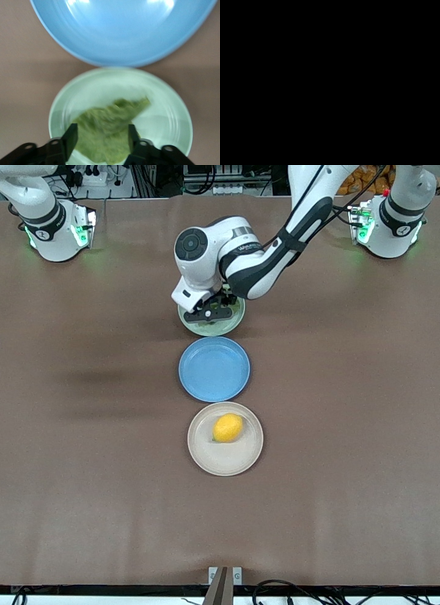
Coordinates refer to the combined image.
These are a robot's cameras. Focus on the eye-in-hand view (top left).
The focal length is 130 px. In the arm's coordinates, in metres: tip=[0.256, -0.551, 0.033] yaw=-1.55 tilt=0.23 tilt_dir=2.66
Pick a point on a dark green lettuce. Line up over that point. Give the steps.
Dark green lettuce: pixel (110, 118)
Going straight down, the gripper lands at: (105, 122)
Offset right in the image ≈ 0.006 m
Offset up in the image ≈ 0.006 m
Image right, in the arm's axes = (cos(yaw), sin(yaw)) = (cos(-1.55), sin(-1.55)) = (0.021, -1.000)
Image up, in the arm's axes = (-sin(yaw), cos(yaw)) = (1.000, 0.021)
Move = offset right * image right + offset up * image up = 0.006 * (0.021, -1.000) + 0.006 * (1.000, 0.021) = (0.006, -0.006) m
Goal = tip + move = (0.256, -0.551) + (0.006, -0.006) = (0.262, -0.557) m
Length of the move = sqrt(0.006^2 + (-0.006)^2) = 0.008 m
Already lined up (within 0.02 m)? 0.008 < 0.02, so yes
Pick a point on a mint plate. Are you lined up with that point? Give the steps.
Mint plate: pixel (171, 113)
Going straight down, the gripper lands at: (105, 122)
Offset right in the image ≈ 0.091 m
Offset up in the image ≈ 0.013 m
Image right, in the arm's axes = (cos(yaw), sin(yaw)) = (cos(-1.55), sin(-1.55)) = (0.021, -1.000)
Image up, in the arm's axes = (-sin(yaw), cos(yaw)) = (1.000, 0.021)
Move = offset right * image right + offset up * image up = 0.091 * (0.021, -1.000) + 0.013 * (1.000, 0.021) = (0.015, -0.091) m
Goal = tip + move = (0.256, -0.551) + (0.015, -0.091) = (0.271, -0.642) m
Length of the move = sqrt(0.015^2 + (-0.091)^2) = 0.092 m
Lined up (within 0.02 m)? 0.092 >= 0.02, so no
